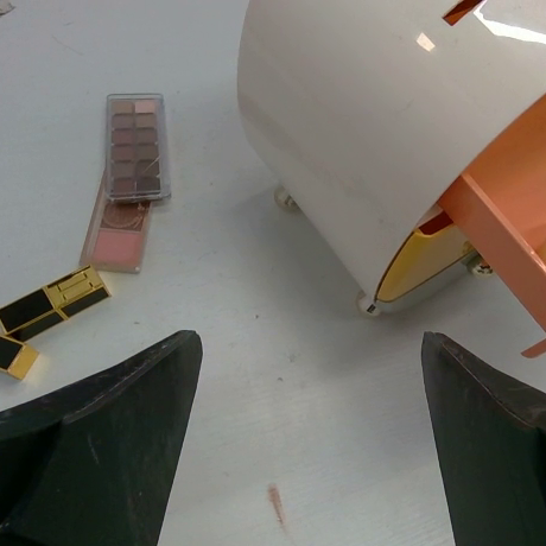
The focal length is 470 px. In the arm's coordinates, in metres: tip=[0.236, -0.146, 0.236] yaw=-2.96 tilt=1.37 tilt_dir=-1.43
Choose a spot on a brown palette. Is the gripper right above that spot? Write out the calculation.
Brown palette: pixel (138, 166)
Spot straight below the gripper: (265, 447)
Offset right in the picture: about -0.128 m
Offset up in the picture: about 0.229 m
Picture right, in the arm's axes = (cos(yaw), sin(yaw)) = (cos(-2.96), sin(-2.96)) = (-0.984, -0.181)
Picture up, in the arm's axes = (-sin(yaw), cos(yaw)) = (0.181, -0.984)
Move = offset right * picture right + offset up * picture up = -0.128 * (-0.984, -0.181) + 0.229 * (0.181, -0.984) = (0.167, -0.202) m
Target = tip + move = (0.236, -0.146) + (0.167, -0.202) = (0.403, -0.348) m
Length of the move = sqrt(0.167^2 + (-0.202)^2) = 0.262 m
Lined up (within 0.02 m)? 0.262 >= 0.02, so no
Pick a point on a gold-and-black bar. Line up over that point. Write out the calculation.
Gold-and-black bar: pixel (54, 303)
Spot straight below the gripper: (265, 447)
Offset right in the picture: about -0.165 m
Offset up in the picture: about 0.094 m
Picture right, in the arm's axes = (cos(yaw), sin(yaw)) = (cos(-2.96), sin(-2.96)) = (-0.984, -0.181)
Picture up, in the arm's axes = (-sin(yaw), cos(yaw)) = (0.181, -0.984)
Move = offset right * picture right + offset up * picture up = -0.165 * (-0.984, -0.181) + 0.094 * (0.181, -0.984) = (0.179, -0.063) m
Target = tip + move = (0.236, -0.146) + (0.179, -0.063) = (0.415, -0.209) m
Length of the move = sqrt(0.179^2 + (-0.063)^2) = 0.190 m
Lined up before moving (within 0.02 m)? 0.190 >= 0.02, so no
